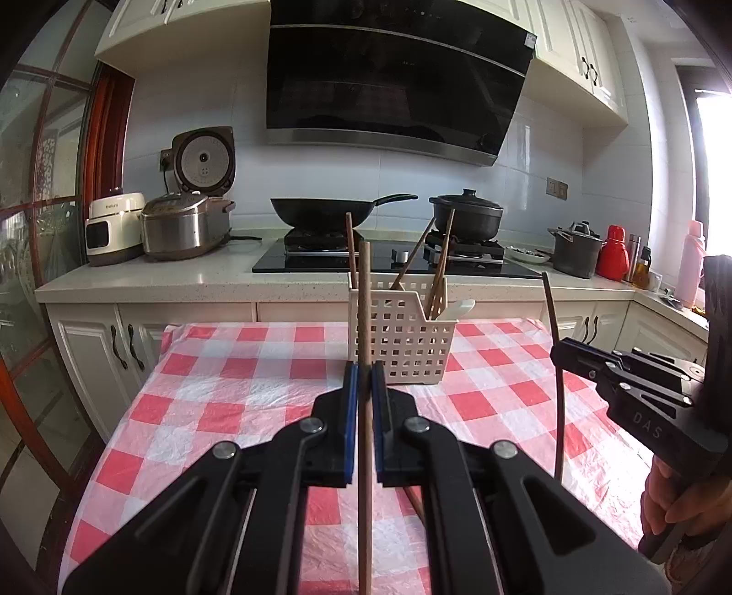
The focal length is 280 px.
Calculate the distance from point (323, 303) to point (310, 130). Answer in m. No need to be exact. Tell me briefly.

Between point (323, 303) and point (310, 130), the distance is 0.66 m.

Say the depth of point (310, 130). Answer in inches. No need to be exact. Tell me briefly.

The z-distance from the camera to point (310, 130) is 33 in.

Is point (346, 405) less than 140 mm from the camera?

Yes.

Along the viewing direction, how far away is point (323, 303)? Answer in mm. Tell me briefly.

The depth of point (323, 303) is 561 mm.

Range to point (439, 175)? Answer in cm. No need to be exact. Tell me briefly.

In this image, the depth of point (439, 175) is roughly 107 cm.

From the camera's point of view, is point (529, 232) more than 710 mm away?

Yes.

